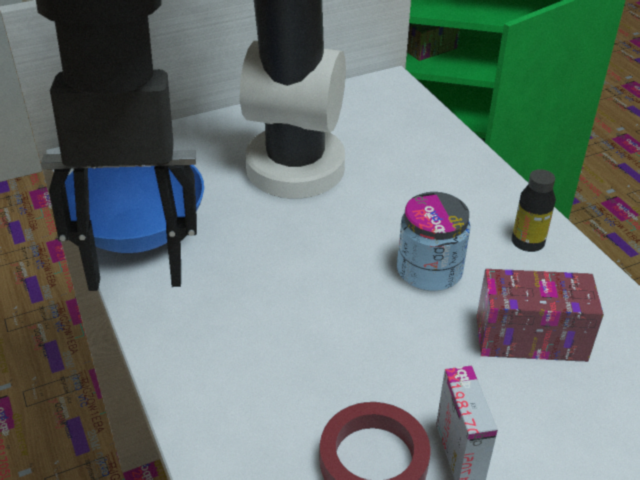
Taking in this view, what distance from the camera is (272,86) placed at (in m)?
1.052

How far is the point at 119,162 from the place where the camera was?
1.999ft

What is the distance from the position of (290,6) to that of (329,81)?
0.376ft

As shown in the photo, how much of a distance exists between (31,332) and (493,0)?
1416 mm

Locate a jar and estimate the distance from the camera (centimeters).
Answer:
(433, 241), 95.2 centimeters

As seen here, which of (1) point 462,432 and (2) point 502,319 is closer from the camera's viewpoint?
(1) point 462,432

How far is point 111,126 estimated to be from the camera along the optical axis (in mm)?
593

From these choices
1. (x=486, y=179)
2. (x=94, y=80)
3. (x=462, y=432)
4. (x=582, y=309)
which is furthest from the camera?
(x=486, y=179)

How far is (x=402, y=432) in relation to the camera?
83.5 cm

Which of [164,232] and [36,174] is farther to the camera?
[36,174]

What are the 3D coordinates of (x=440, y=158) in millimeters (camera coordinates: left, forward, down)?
(-175, 1213, -118)

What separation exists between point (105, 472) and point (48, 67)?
95.9 cm

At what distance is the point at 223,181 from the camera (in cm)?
116.8

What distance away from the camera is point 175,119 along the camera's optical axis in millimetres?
1287

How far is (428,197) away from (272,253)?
0.211 metres

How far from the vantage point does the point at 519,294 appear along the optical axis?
89.3cm

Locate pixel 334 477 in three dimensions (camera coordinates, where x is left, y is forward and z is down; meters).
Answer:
(-0.014, 0.783, 0.223)

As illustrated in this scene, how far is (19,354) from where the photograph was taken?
2016 mm
